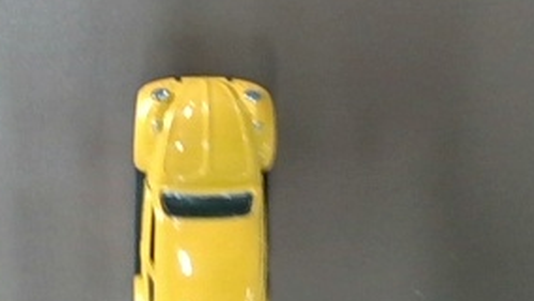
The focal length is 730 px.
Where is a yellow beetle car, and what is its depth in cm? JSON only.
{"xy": [205, 126], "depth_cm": 23.3}
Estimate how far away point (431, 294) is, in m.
0.27
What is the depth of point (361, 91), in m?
0.26
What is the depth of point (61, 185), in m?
0.25
